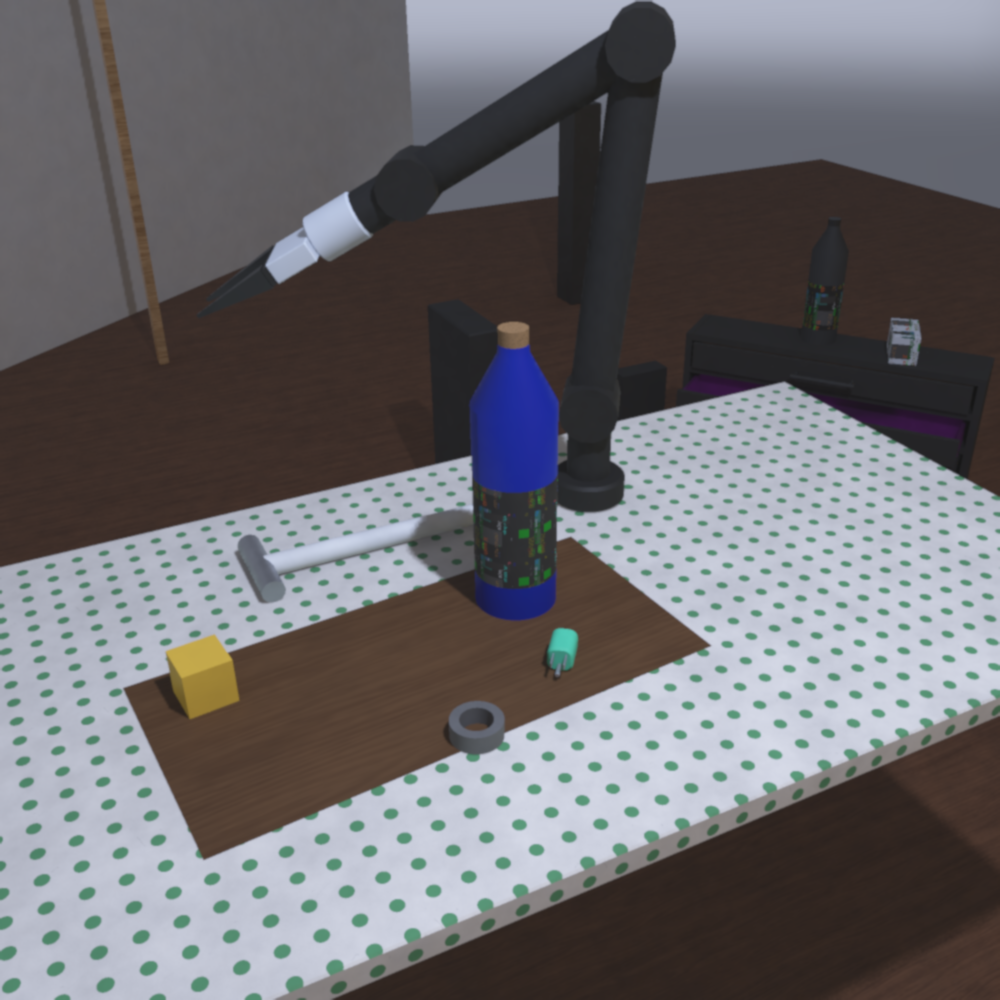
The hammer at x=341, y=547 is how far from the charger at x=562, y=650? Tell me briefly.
I'd say 0.320 m.
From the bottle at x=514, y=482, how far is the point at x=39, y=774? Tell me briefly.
Straight line: 0.507 m.
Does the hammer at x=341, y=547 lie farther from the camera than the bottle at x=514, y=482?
Yes.
